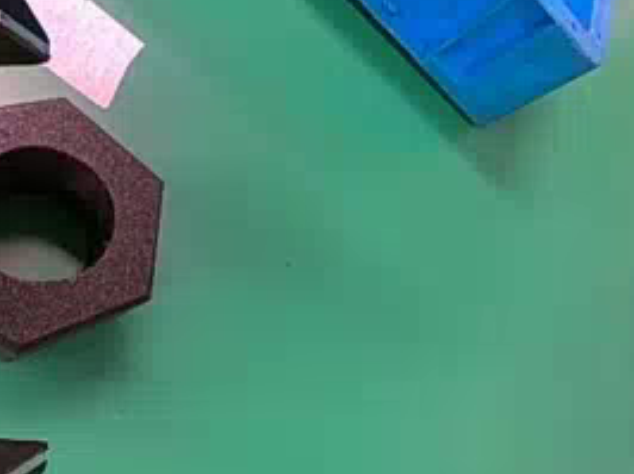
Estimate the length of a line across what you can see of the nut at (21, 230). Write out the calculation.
Actual span ≈ 8.5 cm
Endpoints: (3, 105), (37, 341)
Span in pixels = √((37 − 3)² + (341 − 105)²) = 238 px
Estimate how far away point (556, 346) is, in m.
0.42
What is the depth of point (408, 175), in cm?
37.0
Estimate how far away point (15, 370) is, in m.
0.21
